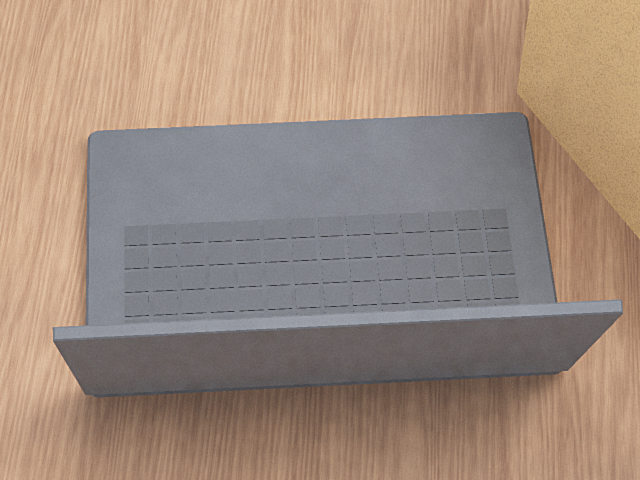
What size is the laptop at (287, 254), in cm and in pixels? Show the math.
Actual span ~ 31.4 cm
Opposite edges: (86, 264), (547, 242)
Span in the image = sqrt((547 - 86)**2 + (264 - 242)**2) = 462 px
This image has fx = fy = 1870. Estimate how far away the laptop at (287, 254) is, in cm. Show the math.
Distance = focal length * actual span / span in the image = 1870 * 31.4 / 462 = 127.1 cm
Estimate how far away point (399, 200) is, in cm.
129.7
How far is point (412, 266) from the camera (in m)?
1.265
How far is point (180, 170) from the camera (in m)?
1.311
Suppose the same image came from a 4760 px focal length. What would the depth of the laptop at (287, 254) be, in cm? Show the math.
Distance = focal length * actual span / span in the image = 4760 * 31.4 / 462 = 323.5 cm
